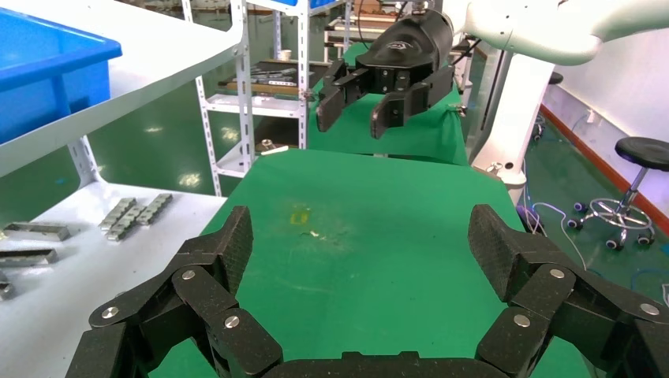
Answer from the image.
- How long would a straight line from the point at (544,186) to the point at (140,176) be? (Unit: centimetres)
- Around 286.6 cm
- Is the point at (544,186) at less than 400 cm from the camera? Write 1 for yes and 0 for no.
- 1
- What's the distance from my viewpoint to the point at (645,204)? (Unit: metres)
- Around 2.301 m
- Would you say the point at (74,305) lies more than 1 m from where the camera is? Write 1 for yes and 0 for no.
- 0
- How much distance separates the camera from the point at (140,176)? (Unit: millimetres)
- Around 2261 mm
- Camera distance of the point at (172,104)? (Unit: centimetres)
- Around 339.2 cm
